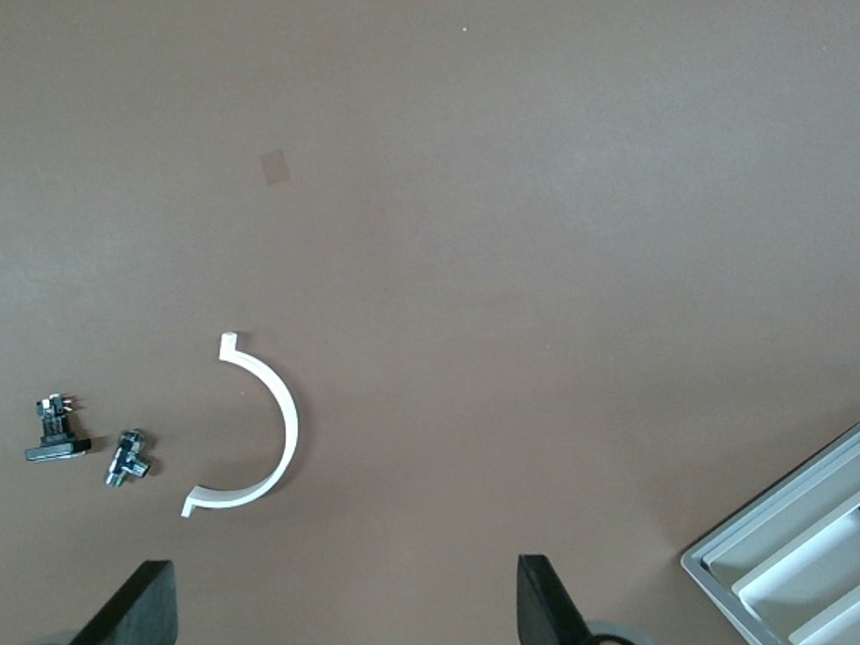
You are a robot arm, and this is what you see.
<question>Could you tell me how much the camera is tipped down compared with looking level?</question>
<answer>83°</answer>
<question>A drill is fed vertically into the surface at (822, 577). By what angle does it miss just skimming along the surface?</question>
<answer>45°</answer>
